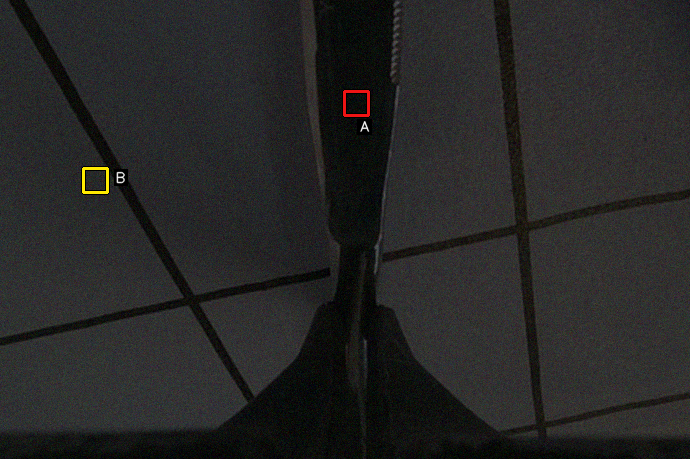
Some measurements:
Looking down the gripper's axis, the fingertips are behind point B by 1.2 centimetres.
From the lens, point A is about 10.4 centimetres away.
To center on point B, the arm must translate left.
